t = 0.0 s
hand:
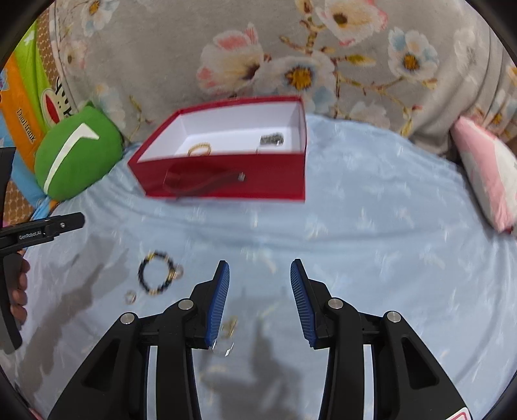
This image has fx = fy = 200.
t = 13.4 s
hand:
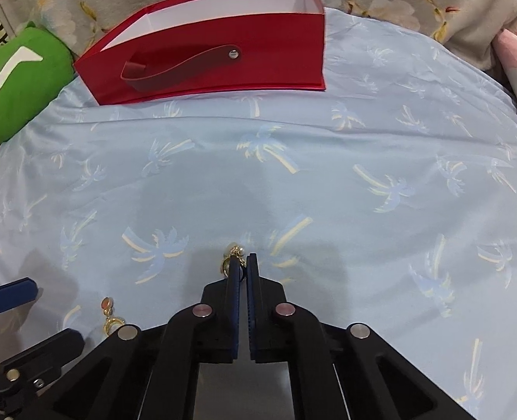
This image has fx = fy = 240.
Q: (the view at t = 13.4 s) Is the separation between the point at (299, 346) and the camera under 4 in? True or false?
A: true
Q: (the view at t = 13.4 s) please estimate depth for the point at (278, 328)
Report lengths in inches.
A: 2.9
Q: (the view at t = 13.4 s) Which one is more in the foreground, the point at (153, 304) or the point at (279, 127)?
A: point at (153, 304)
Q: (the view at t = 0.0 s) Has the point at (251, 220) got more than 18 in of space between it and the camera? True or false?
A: false
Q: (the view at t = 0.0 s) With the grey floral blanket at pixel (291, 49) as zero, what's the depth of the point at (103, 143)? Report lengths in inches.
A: 5.2
